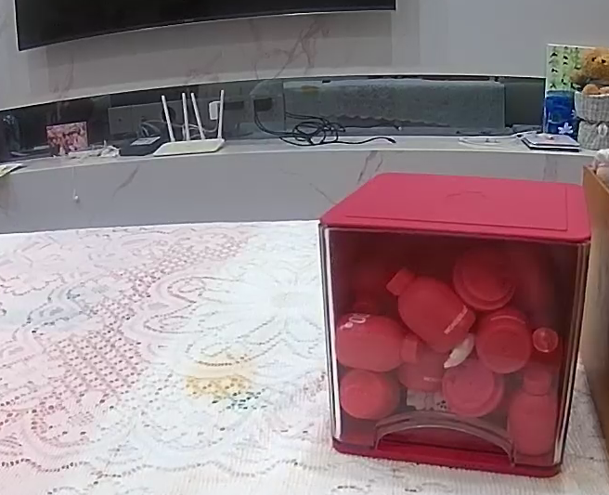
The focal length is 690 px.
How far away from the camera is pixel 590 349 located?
370 mm

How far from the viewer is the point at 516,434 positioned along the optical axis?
0.29 m

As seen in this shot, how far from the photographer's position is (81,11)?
6.442 ft

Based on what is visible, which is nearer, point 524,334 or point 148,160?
point 524,334

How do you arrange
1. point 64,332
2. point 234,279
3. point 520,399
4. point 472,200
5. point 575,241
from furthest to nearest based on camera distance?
1. point 234,279
2. point 64,332
3. point 472,200
4. point 520,399
5. point 575,241

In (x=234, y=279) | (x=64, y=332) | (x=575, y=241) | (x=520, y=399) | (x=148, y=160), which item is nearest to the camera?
(x=575, y=241)

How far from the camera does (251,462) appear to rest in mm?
323

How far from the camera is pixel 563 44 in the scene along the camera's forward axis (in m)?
1.85

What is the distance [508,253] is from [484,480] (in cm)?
10.4

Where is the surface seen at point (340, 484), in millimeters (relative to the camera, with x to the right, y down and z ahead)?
(15, 105, 300)

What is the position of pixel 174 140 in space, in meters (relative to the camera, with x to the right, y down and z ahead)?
(-0.391, -0.328, 2.079)

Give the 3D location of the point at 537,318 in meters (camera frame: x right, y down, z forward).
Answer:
(0.098, 0.028, 0.283)

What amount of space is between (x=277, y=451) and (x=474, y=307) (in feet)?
0.39

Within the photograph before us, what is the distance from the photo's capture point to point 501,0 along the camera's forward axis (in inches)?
72.86

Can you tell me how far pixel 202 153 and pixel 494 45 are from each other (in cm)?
86.8

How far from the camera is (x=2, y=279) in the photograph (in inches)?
24.71

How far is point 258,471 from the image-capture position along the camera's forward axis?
313 mm

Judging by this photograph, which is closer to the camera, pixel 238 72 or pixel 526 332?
pixel 526 332

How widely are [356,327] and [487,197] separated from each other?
0.09m

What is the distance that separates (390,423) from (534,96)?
5.965 ft

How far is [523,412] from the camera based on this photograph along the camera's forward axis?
0.29 m

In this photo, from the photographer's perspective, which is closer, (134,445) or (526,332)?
(526,332)

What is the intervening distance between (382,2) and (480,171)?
1.765 ft
